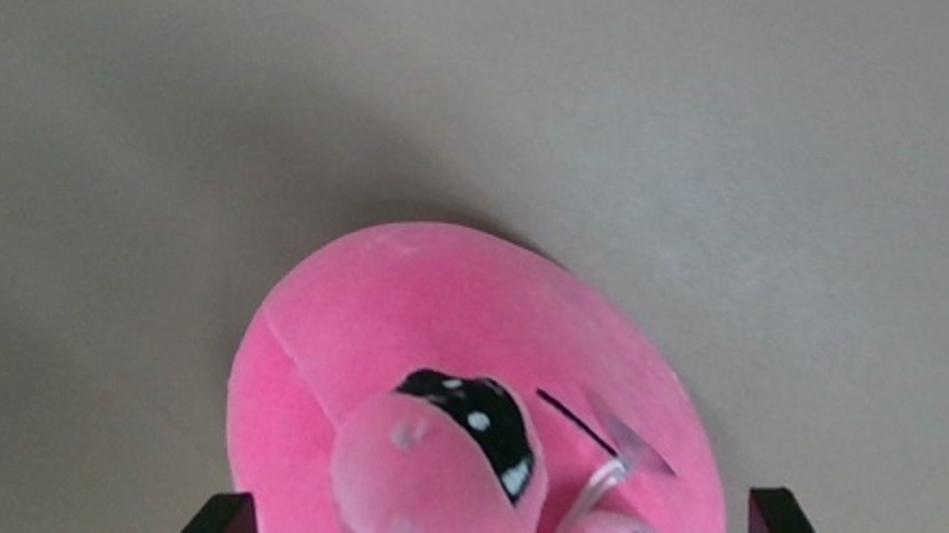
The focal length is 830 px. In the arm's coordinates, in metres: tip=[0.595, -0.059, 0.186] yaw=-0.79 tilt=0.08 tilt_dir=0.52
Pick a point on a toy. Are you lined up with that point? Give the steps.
Toy: at (490, 439)
Spot straight below the gripper: (507, 475)
Gap right in the picture ≈ -0.004 m
Gap up in the picture ≈ 0.006 m
Picture right, in the arm's axes = (cos(yaw), sin(yaw)) = (cos(-0.79), sin(-0.79)) = (0.704, -0.710)
Picture up, in the arm's axes = (-sin(yaw), cos(yaw)) = (0.710, 0.704)
Move = gap right × picture right + gap up × picture up = -0.004 × (0.704, -0.710) + 0.006 × (0.710, 0.704) = (0.001, 0.007) m
Goal = tip + move = (0.595, -0.059) + (0.001, 0.007) = (0.596, -0.052) m
Distance to move = √(0.001² + 0.007²) = 0.007 m
Lined up (within 0.02 m)? 0.007 < 0.02, so yes
